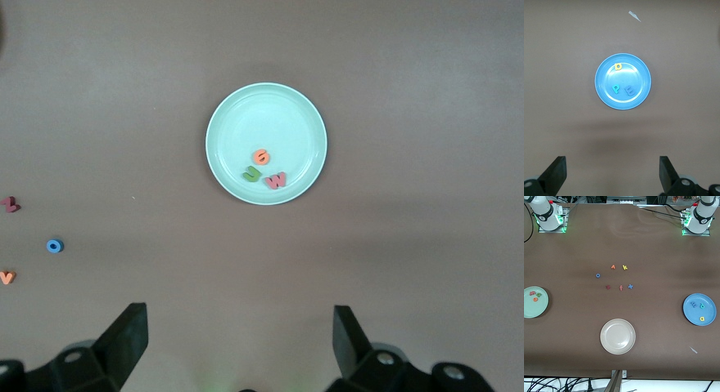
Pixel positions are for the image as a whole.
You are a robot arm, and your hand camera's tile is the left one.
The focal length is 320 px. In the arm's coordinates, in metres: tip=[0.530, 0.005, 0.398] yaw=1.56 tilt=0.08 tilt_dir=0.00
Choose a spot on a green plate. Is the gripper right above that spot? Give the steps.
Green plate: pixel (263, 111)
Where the gripper would land: (255, 188)
Offset right in the picture ≈ 0.016 m
Offset up in the picture ≈ 0.129 m
Picture right, in the arm's axes = (cos(yaw), sin(yaw)) = (cos(1.56), sin(1.56)) = (0.011, 1.000)
Picture up, in the arm's axes = (-sin(yaw), cos(yaw)) = (-1.000, 0.011)
Move = offset right × picture right + offset up × picture up = 0.016 × (0.011, 1.000) + 0.129 × (-1.000, 0.011) = (-0.129, 0.017) m
New position = tip + move = (0.530, 0.005) + (-0.129, 0.017) = (0.401, 0.022) m
Distance to move = √((-0.129)² + 0.017²) = 0.130 m
Lined up (within 0.02 m)? 0.130 ≥ 0.02, so no
